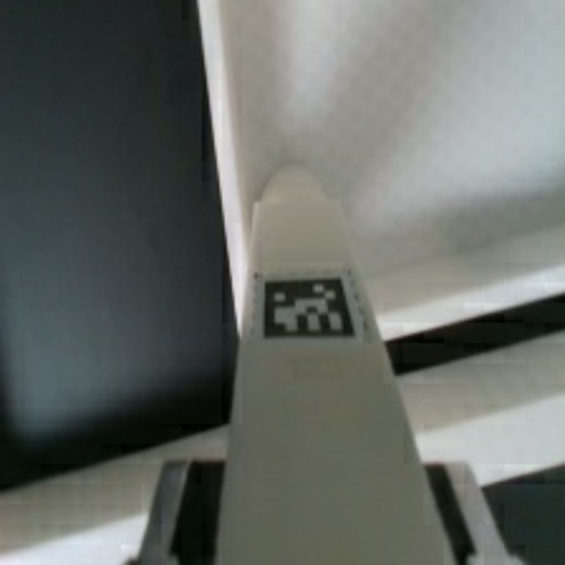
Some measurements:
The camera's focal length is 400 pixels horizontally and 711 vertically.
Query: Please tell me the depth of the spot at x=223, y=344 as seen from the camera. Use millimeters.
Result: Estimated at 191 millimeters.
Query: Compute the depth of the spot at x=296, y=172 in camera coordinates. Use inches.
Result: I'd say 6.7 inches.
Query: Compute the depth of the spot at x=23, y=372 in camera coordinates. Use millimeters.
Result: About 191 millimeters.
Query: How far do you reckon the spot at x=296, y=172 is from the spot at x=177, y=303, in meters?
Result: Straight line: 0.066 meters.
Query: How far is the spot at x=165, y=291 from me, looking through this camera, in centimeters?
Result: 18.5 centimeters.
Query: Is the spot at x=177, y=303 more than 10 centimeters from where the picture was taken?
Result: Yes
